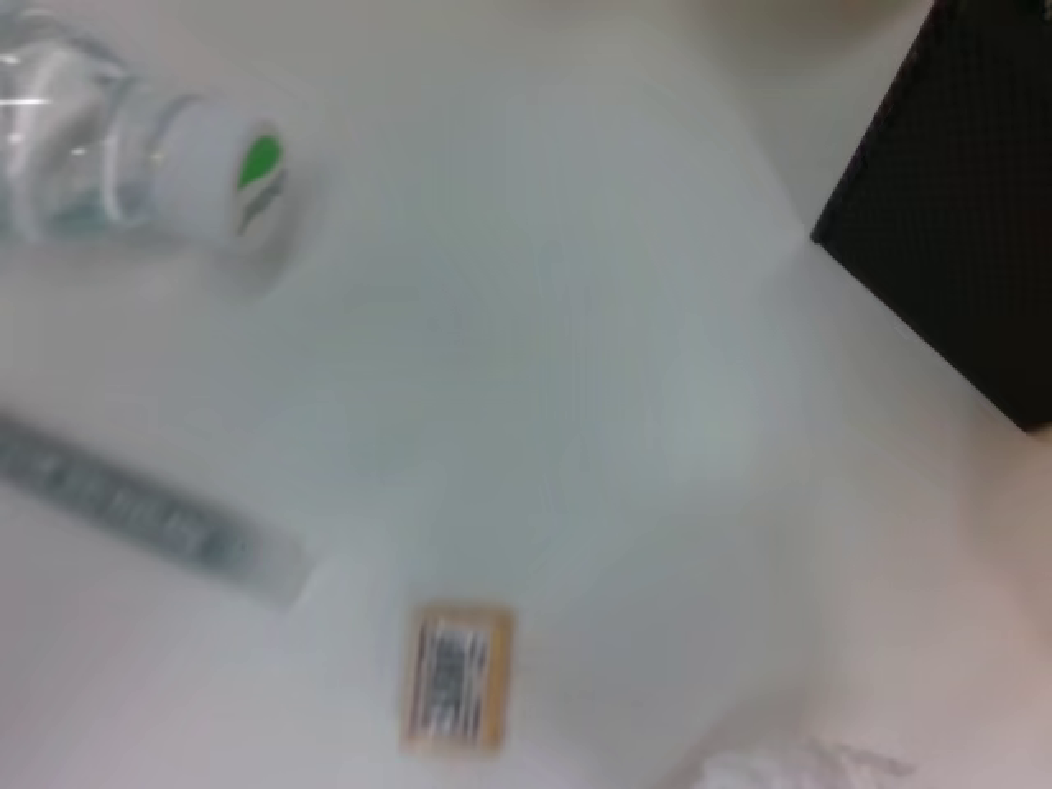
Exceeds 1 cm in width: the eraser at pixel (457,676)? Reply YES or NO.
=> YES.
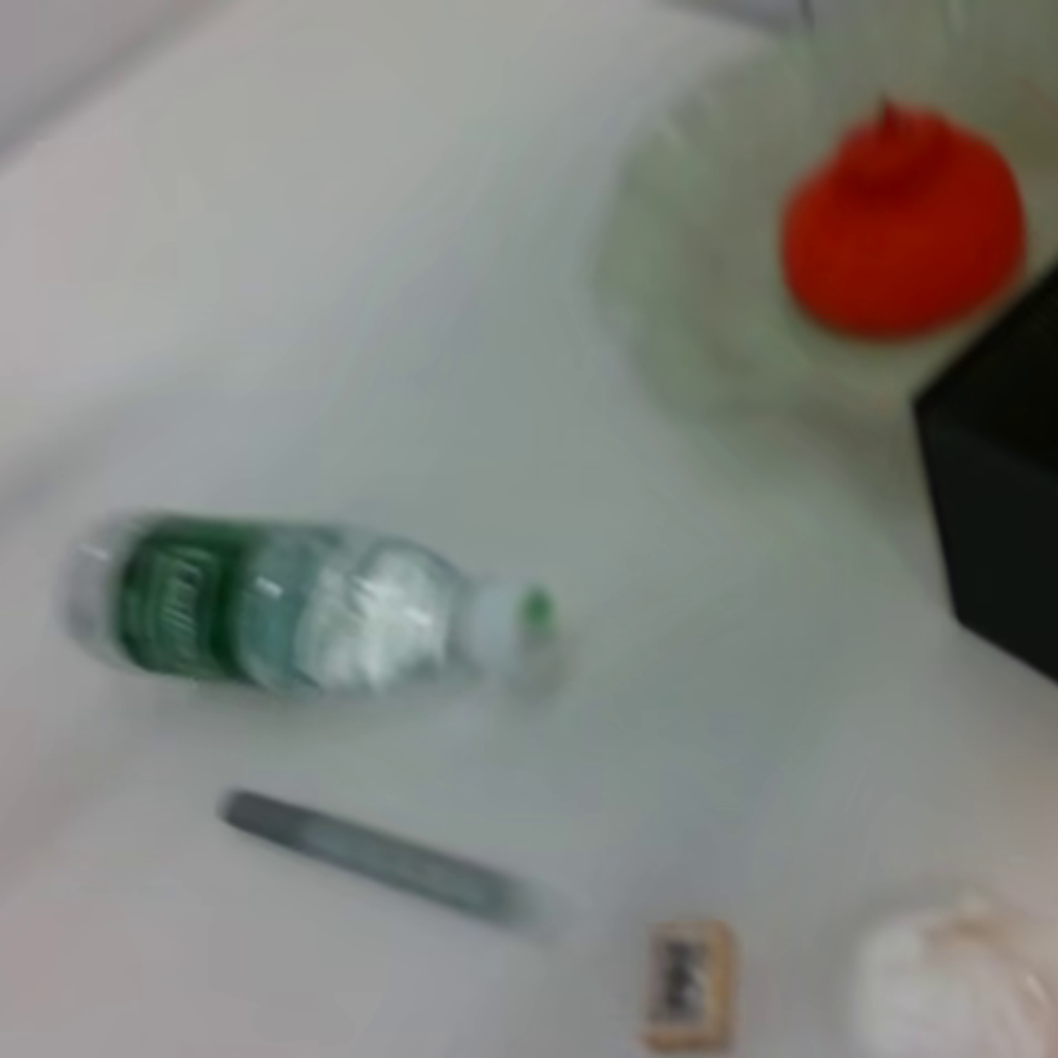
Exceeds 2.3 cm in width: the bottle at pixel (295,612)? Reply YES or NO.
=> YES.
